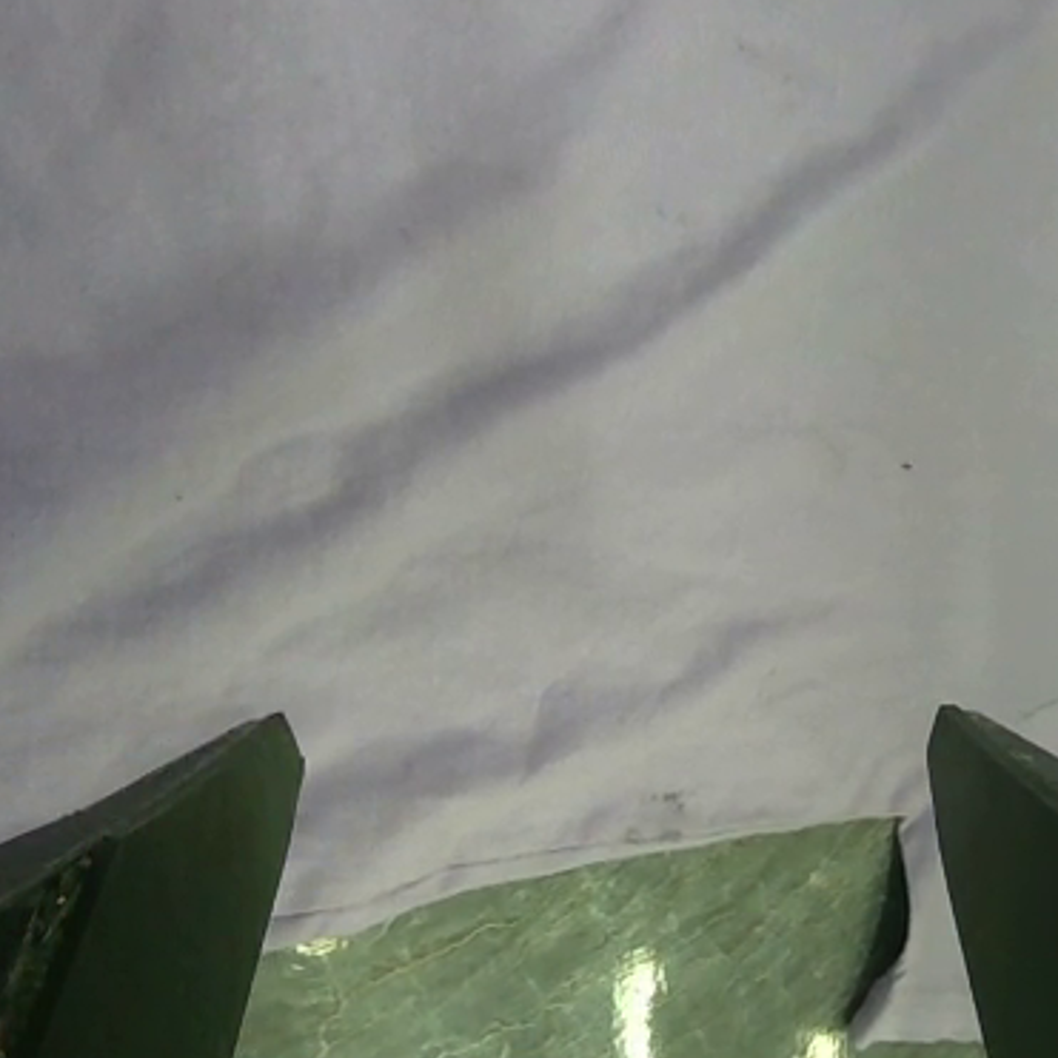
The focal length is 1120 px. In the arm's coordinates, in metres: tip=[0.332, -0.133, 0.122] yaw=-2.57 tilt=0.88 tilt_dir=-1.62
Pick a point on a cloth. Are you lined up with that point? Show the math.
Cloth: pixel (594, 363)
Where the gripper would land if lowered vertically: (310, 598)
Gap right in the picture ≈ 0.072 m
Gap up in the picture ≈ 0.050 m
Picture right, in the arm's axes = (cos(yaw), sin(yaw)) = (cos(-2.57), sin(-2.57)) = (-0.841, -0.541)
Picture up, in the arm's axes = (-sin(yaw), cos(yaw)) = (0.541, -0.841)
Move = gap right × picture right + gap up × picture up = 0.072 × (-0.841, -0.541) + 0.050 × (0.541, -0.841) = (-0.034, -0.081) m
Target = tip + move = (0.332, -0.133) + (-0.034, -0.081) = (0.298, -0.214) m
Length of the move = √((-0.034)² + (-0.081)²) = 0.088 m
Lined up (within 0.02 m)? 0.088 ≥ 0.02, so no
